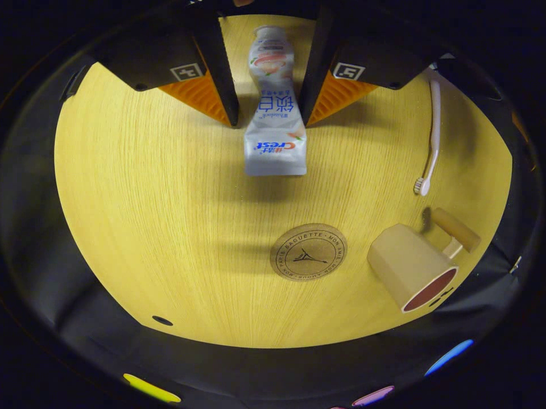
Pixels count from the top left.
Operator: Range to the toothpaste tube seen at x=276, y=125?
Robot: around 120 mm
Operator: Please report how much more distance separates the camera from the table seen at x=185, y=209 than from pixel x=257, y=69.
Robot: around 71 mm
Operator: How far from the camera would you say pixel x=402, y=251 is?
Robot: around 145 mm
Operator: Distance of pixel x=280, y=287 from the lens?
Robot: around 224 mm
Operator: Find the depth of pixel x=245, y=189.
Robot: around 167 mm
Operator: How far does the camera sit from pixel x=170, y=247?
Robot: around 192 mm
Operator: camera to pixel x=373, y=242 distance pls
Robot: around 193 mm
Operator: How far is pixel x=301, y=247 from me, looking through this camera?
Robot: around 192 mm
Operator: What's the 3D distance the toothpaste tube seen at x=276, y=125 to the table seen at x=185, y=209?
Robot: around 128 mm
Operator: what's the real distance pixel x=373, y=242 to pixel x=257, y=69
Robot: around 233 mm
